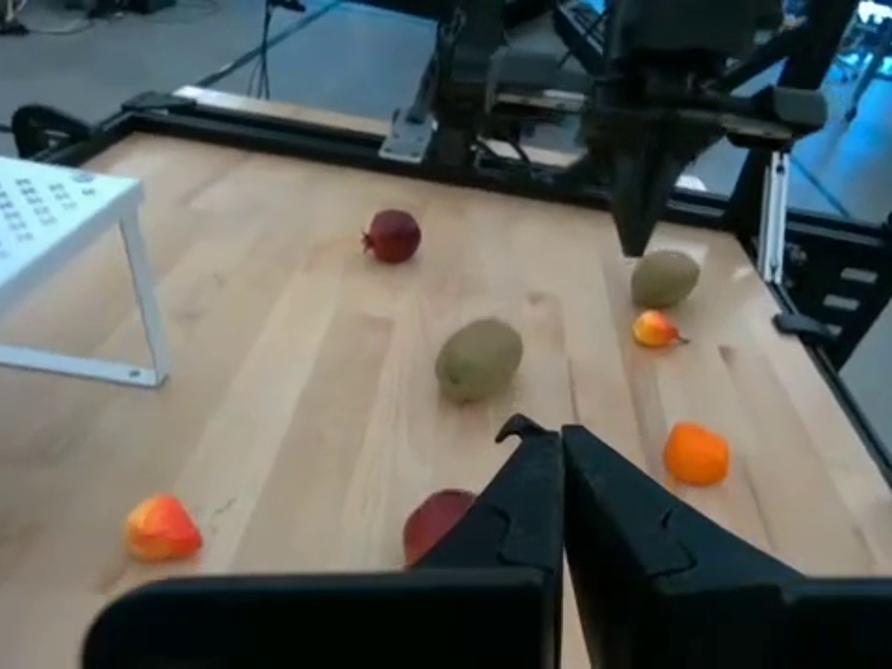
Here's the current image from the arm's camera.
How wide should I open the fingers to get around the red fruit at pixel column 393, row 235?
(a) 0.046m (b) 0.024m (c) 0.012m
(a) 0.046m
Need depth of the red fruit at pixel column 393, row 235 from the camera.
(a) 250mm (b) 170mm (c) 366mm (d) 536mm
(d) 536mm
